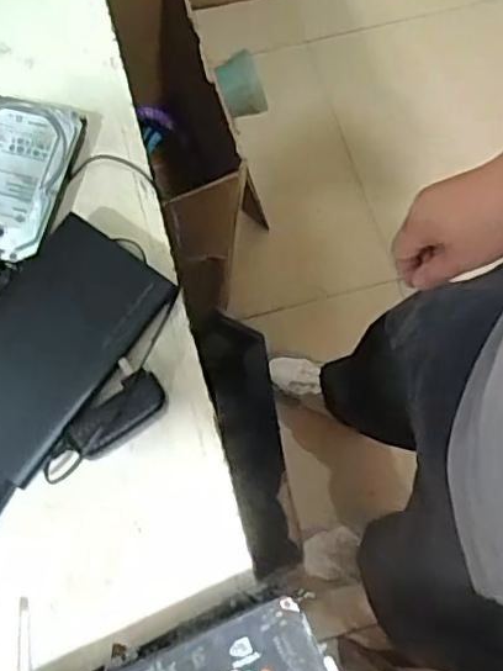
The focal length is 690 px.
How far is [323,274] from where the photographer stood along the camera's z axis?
4.654 ft

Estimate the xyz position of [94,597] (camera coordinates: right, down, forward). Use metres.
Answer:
(-0.113, 0.185, 0.489)

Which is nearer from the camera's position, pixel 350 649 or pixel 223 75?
pixel 223 75

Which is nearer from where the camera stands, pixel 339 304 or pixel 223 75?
pixel 223 75

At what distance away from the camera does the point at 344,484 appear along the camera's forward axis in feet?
4.39

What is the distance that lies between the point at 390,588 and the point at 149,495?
281 millimetres

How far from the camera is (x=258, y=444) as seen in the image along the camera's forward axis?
1.02 m

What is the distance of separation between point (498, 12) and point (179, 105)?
97.2 centimetres

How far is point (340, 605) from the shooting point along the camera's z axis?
4.115 ft

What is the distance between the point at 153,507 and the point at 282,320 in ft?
2.87

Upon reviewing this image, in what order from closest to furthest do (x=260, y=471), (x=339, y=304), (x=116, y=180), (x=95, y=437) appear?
(x=95, y=437), (x=116, y=180), (x=260, y=471), (x=339, y=304)

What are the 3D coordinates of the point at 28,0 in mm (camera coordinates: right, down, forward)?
(-210, -316, 617)

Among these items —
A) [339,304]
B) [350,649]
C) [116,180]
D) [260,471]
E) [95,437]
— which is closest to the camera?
[95,437]

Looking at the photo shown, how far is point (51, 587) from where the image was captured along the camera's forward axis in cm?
48.4

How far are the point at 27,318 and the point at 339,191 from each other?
1.07 meters

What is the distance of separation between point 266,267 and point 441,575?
91.9cm

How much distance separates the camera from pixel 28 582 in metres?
0.49

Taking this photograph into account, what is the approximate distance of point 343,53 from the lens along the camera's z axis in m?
1.57

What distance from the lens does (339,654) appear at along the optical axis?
49.17 inches

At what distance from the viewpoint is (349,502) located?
4.356 feet

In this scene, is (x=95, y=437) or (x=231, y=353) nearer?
(x=95, y=437)

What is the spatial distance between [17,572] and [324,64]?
4.496 feet

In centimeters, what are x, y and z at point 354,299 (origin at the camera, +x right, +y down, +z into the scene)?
(20.1, -7.5, 140.0)
